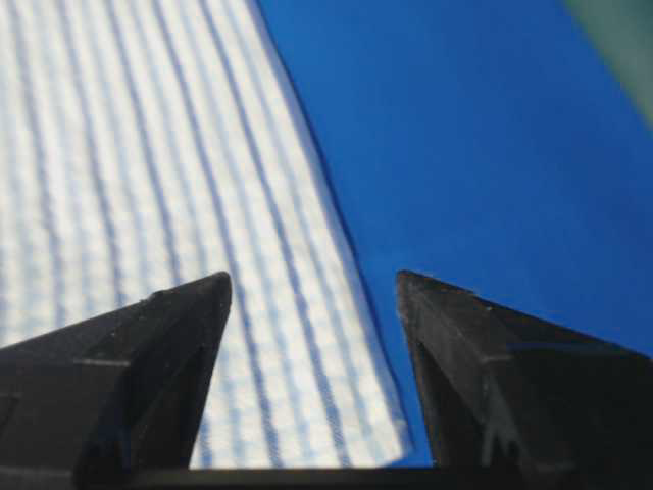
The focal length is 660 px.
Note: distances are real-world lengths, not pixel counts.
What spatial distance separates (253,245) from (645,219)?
19.7 cm

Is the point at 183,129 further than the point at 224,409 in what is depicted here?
Yes

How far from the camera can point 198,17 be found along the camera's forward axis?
1.278 feet

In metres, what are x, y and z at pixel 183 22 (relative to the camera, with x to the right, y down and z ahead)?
(-0.081, -0.135, 0.387)

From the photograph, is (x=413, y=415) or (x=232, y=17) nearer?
(x=413, y=415)

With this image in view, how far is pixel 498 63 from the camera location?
385 millimetres

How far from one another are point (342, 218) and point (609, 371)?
244 mm

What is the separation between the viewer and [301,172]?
1.111ft

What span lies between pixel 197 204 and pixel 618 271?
0.207 meters

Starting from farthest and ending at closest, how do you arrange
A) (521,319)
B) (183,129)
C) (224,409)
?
(183,129) → (224,409) → (521,319)

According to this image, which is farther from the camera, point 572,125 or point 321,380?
point 572,125

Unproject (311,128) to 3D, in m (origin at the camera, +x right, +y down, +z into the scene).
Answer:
(-0.006, -0.068, 0.355)

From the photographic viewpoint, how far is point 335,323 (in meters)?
0.301

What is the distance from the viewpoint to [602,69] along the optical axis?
386 millimetres

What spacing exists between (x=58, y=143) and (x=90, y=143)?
0.016 meters

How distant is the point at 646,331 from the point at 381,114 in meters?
0.171

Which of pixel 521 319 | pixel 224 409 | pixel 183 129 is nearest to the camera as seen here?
pixel 521 319

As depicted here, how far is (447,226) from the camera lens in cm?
32.9

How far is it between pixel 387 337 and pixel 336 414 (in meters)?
0.042

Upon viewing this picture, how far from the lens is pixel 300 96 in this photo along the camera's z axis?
36.5 centimetres

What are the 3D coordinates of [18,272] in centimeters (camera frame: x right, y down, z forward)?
(-14.0, 0.8, 30.6)

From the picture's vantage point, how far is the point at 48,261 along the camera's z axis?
30.9cm

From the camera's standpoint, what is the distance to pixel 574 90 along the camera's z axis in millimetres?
377
